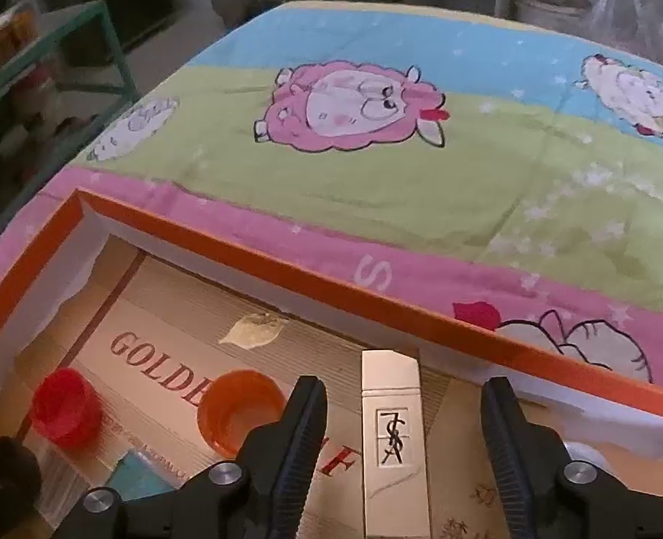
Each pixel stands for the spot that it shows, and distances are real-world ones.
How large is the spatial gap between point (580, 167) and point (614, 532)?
0.626 feet

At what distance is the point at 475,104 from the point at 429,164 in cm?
6.4

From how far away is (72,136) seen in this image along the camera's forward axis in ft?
4.451

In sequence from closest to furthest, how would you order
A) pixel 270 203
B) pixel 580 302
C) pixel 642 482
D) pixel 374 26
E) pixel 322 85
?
pixel 642 482, pixel 580 302, pixel 270 203, pixel 322 85, pixel 374 26

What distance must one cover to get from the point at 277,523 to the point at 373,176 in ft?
0.553

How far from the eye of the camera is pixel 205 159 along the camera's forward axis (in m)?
0.241

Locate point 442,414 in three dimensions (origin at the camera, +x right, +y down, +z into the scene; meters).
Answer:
(0.035, 0.047, 0.134)

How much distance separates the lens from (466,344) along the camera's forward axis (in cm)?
12.4

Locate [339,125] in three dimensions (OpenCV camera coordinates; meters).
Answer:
(0.003, -0.081, 0.241)

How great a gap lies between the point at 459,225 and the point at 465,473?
0.105 meters

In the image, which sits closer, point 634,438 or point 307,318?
point 634,438

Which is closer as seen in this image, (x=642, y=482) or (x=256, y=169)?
(x=642, y=482)

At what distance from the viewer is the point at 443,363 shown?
0.447 feet

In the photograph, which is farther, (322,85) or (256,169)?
(322,85)

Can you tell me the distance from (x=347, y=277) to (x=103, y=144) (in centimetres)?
21.4

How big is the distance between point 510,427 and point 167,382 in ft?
0.401

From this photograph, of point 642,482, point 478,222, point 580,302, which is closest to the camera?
point 642,482

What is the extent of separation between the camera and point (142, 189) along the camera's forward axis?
0.234 meters

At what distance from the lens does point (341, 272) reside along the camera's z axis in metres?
0.178

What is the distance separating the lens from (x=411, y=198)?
0.650 feet

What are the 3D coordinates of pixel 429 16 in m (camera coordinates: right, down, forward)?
(0.076, -0.218, 0.331)

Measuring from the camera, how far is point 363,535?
0.114m

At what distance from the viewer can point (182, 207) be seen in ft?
0.716
